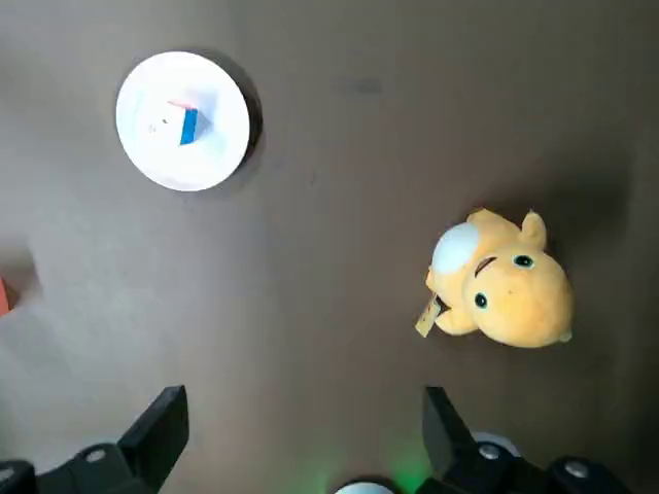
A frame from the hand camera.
distance camera the surface at [630, 298]
Report lengths in m. Round it. Leave out the unit.

0.63

The surface at [576, 465] closer than the surface at [31, 353]? (Y/N)

Y.

Tell me the distance from the viewpoint to the surface at [76, 407]. Report lengths in m. Round it. Leave out the unit.

0.69

At what distance from the camera does the surface at [450, 366] appear? Report lengths in m. Round it. Leave out the unit.

0.66

